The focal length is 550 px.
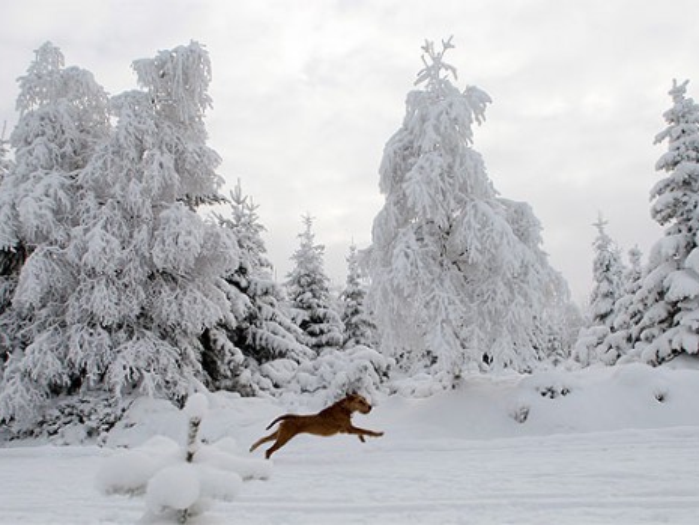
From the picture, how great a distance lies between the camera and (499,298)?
14.3 meters

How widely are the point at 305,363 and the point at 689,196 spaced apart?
1376 centimetres

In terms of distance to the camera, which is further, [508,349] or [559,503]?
[508,349]

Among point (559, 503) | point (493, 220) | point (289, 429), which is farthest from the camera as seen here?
point (493, 220)

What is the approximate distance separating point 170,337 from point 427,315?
7.71m

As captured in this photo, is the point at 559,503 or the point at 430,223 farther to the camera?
the point at 430,223

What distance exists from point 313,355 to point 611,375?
13446mm

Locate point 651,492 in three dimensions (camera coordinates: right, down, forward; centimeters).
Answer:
(281, 214, 500)

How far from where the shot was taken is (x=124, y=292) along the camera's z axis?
15369 millimetres

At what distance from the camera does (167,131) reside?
1645 centimetres

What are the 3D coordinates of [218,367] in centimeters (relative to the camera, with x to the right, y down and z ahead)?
(-442, 358, 1884)

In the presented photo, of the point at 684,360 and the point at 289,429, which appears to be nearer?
the point at 289,429

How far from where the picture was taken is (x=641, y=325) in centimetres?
1781

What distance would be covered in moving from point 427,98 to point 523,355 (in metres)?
7.80

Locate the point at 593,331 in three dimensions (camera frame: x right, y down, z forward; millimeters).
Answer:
(12751, 3621, 28273)

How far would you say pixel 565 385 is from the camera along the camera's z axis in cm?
1339

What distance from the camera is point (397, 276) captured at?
14.4 m

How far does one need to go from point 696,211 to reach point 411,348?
962 centimetres

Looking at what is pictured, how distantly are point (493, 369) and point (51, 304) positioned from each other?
12.4 meters

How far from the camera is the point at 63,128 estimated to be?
54.1 ft

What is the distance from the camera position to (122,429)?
14.0 m

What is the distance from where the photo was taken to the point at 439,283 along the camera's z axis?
14676 mm

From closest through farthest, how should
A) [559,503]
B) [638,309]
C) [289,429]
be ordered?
1. [559,503]
2. [289,429]
3. [638,309]
